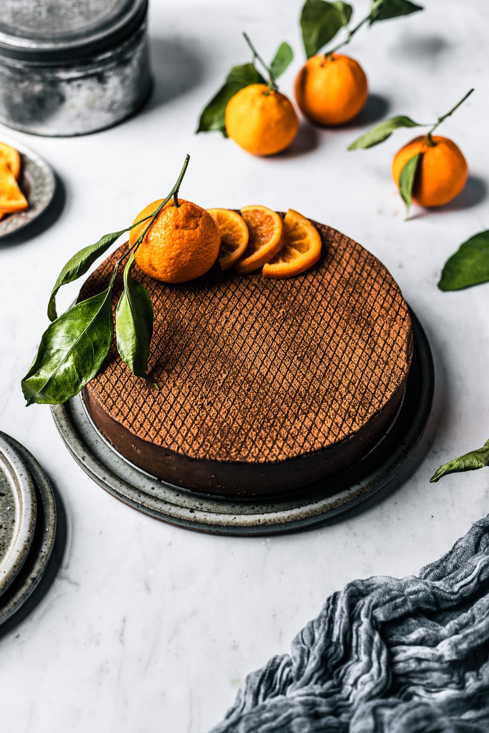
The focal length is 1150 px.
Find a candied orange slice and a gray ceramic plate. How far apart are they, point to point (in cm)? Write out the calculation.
Candied orange slice: at (260, 238), depth: about 84.2 cm
Gray ceramic plate: at (254, 511), depth: about 77.2 cm
Gap across the image: about 19.1 cm
Depth gap = 84.2 - 77.2 = 7.0 cm
Distance = sqrt(gap across the image^2 + depth gap^2) = sqrt(19.1^2 + 7.0^2) = 20.3 cm
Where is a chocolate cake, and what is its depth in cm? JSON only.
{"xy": [258, 374], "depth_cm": 77.9}
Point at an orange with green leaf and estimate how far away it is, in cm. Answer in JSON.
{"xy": [423, 161], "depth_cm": 94.0}
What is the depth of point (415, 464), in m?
0.819
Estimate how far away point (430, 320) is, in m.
0.907
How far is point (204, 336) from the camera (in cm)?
79.6
